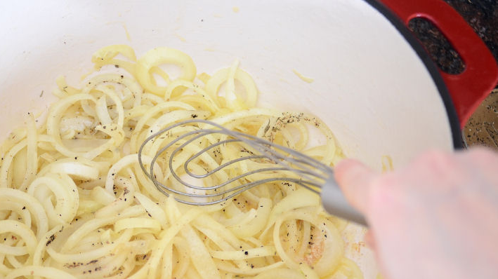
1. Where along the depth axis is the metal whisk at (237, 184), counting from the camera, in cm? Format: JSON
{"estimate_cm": 49.0}
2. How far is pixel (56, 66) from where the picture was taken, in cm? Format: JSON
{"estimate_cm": 50.8}
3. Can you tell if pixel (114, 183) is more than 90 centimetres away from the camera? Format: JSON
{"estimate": false}
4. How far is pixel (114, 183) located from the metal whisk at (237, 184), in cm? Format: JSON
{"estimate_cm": 7.4}
